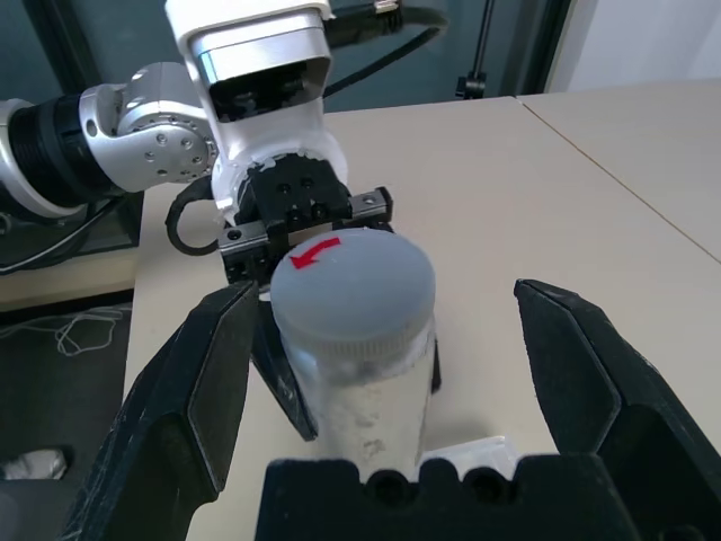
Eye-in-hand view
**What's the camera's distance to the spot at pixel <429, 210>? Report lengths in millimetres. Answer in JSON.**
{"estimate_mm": 543}

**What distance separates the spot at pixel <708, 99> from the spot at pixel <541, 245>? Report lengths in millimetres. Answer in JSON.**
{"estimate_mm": 662}

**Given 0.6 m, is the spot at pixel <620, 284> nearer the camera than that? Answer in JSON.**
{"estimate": true}

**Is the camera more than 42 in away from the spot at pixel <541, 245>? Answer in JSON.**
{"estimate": false}

